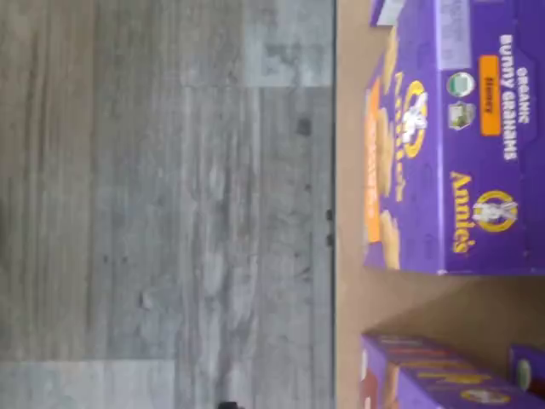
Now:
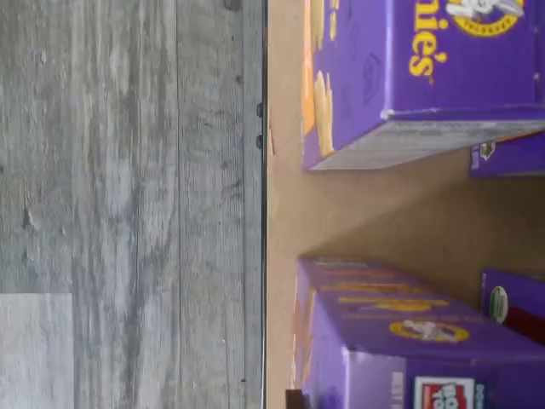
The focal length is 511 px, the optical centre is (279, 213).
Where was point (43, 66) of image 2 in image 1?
[159, 180]
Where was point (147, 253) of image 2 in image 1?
[234, 327]
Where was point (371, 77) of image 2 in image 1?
[431, 246]
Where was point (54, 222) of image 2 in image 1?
[163, 302]
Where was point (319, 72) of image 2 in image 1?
[386, 210]
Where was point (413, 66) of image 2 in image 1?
[455, 247]
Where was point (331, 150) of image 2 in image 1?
[397, 268]
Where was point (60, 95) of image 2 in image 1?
[171, 202]
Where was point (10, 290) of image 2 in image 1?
[126, 358]
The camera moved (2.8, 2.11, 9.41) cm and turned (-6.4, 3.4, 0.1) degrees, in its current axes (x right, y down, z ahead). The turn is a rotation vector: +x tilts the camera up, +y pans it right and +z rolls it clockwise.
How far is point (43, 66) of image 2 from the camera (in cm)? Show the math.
Match in image 1: (159, 180)
Lens distortion: small
With the camera's turn undone = (159, 180) rotated by (6.4, -3.4, -0.1) degrees = (124, 121)
Shift in x = 124 - 43 = 81 px
Pixels from centre = 124 - 279 = -155 px
Depth = (focal length · move right - pixels from centre · move ahead) / shift = (511 · 2.8 - (-155) · 9.41) / 81 = (1430.8 - (-1458.55)) / 81 = 2889.35 / 81 = 35.7 cm
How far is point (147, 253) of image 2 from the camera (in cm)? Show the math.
Match in image 1: (234, 327)
Lens distortion: small
With the camera's turn undone = (234, 327) rotated by (6.4, -3.4, -0.1) degrees = (204, 269)
Shift in x = 204 - 147 = 57 px
Pixels from centre = 204 - 279 = -75 px
Depth = (focal length · move right - pixels from centre · move ahead) / shift = (511 · 2.8 - (-75) · 9.41) / 57 = (1430.8 - (-705.75)) / 57 = 2136.55 / 57 = 37.5 cm
